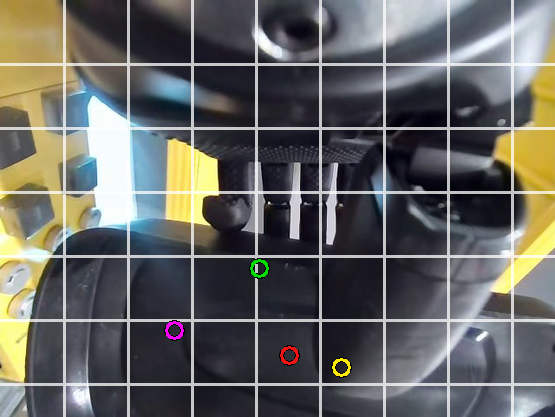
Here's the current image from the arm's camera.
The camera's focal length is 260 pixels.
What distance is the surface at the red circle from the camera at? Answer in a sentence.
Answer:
The surface at the red circle lies at roughly 112 mm from the camera.
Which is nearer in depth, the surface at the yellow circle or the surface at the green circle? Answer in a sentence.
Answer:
Comparing the surface at the yellow circle and the surface at the green circle, the smaller distance from the camera belongs to the surface at the yellow circle.
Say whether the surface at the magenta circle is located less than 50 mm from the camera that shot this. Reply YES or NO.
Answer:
NO
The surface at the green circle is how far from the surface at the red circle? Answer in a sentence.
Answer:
In the real scene, the surface at the red circle and the surface at the green circle are separated by 40 mm, point to point.
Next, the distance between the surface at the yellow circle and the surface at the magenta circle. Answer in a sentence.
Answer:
The Euclidean distance from the surface at the yellow circle to the surface at the magenta circle measures 76 mm.
